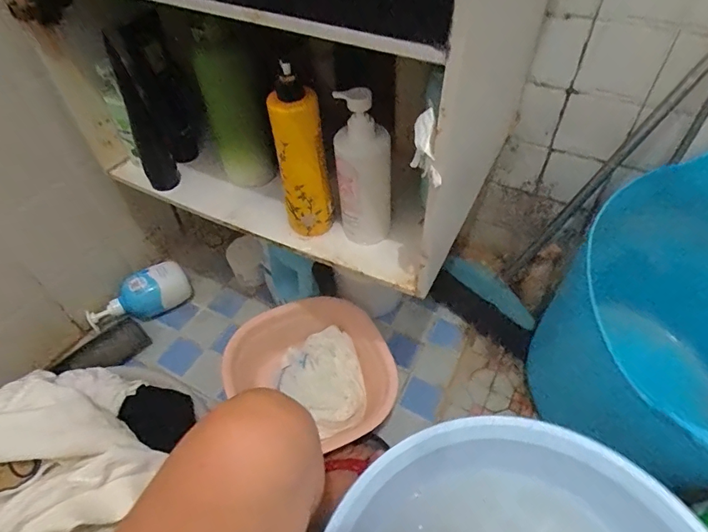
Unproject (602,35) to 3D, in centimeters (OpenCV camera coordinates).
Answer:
(37.6, -34.9, 67.4)

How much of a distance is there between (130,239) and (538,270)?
0.820m

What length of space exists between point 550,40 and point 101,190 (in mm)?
811

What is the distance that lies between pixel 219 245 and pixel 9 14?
604 millimetres

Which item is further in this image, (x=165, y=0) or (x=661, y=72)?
(x=661, y=72)

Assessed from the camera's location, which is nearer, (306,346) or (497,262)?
(306,346)

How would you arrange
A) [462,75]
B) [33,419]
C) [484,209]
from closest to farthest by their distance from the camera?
[462,75], [33,419], [484,209]

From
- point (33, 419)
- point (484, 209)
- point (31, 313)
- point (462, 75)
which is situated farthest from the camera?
point (484, 209)

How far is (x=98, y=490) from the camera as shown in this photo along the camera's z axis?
49.2 centimetres

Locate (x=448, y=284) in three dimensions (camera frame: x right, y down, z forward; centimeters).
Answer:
(21.3, 4.2, 100.7)

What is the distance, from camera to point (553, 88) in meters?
0.749

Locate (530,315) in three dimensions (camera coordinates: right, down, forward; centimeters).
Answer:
(33.9, 9.4, 85.5)

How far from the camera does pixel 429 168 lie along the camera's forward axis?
400 mm

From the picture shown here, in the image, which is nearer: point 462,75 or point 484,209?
point 462,75

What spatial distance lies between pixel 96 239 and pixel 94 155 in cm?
22.0

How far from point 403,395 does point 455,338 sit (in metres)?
0.173

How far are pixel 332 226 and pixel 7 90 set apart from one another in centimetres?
52.4

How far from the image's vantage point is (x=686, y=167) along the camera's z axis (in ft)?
2.241

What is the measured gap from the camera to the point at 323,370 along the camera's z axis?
81.2 centimetres

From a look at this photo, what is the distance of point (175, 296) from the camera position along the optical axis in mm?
938

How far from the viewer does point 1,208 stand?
0.746m

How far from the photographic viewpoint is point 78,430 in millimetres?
513

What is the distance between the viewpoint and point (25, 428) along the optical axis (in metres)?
0.498
